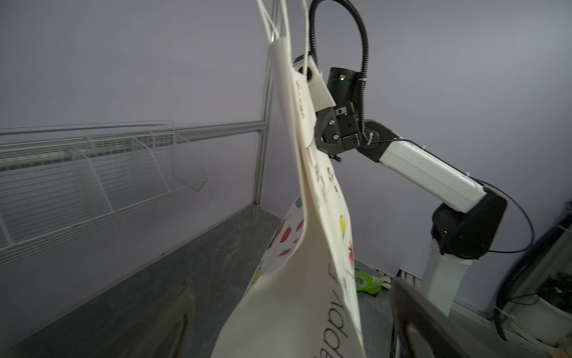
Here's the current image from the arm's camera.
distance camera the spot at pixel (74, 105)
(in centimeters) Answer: 40.8
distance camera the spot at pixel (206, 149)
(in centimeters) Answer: 72.3
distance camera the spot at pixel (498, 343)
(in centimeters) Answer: 59.7
